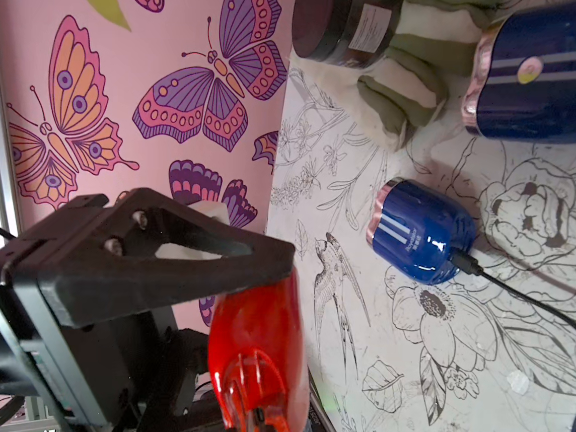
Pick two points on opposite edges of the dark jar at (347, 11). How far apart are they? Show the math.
Real size ≈ 8.4 cm
Edges: (295, 1), (398, 22)
Size in the image = √((398 - 295)² + (22 - 1)²) = 105 px
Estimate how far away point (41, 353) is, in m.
0.12
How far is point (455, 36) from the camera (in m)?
0.21
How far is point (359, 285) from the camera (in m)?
0.33
